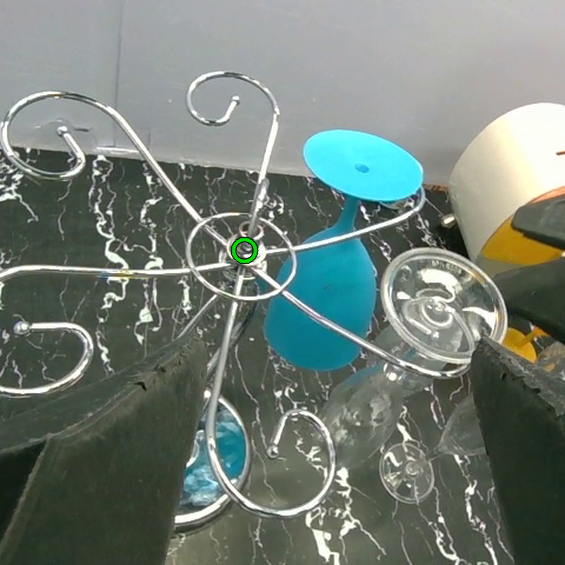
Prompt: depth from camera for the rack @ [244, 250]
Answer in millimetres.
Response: 249

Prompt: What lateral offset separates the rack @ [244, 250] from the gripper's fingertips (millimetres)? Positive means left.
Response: 47

